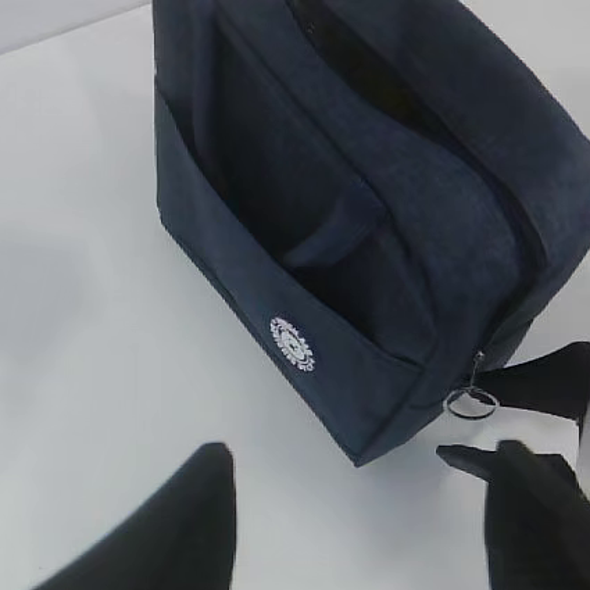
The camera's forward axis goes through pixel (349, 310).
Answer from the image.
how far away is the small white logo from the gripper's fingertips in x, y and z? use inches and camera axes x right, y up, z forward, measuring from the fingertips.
(-1.3, 0.8, 7.8)

